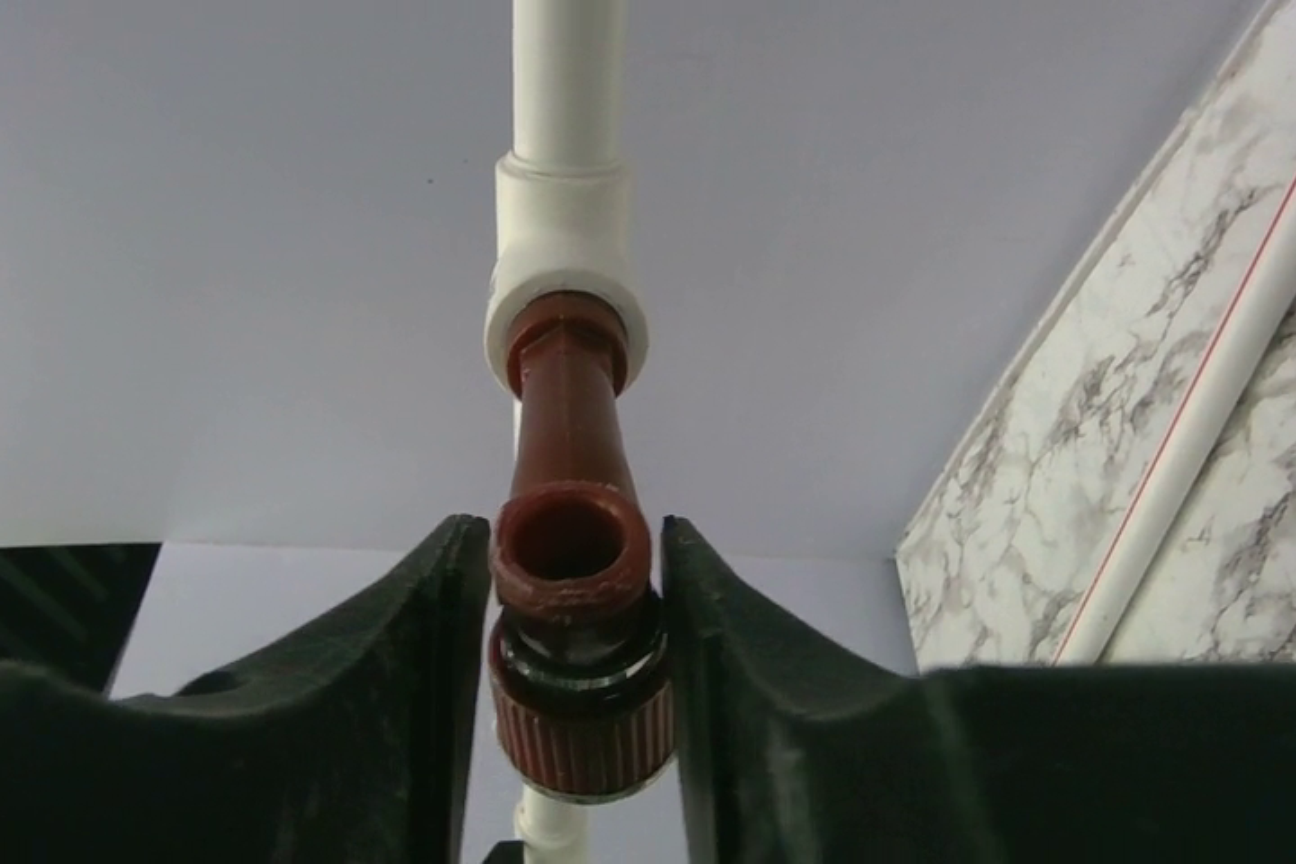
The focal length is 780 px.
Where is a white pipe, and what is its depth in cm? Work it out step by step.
Position in the image: (548, 819)
Edge pixels: (515, 825), (585, 825)
Span in the image = 585 − 515 = 70 px
Actual span ≈ 3.1 cm
Distance from the camera = focal length × actual span ÷ span in the image = 780 × 3.1 ÷ 70 = 34.5 cm
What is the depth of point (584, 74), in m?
0.170
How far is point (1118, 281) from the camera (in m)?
0.550
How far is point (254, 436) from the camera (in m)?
0.796
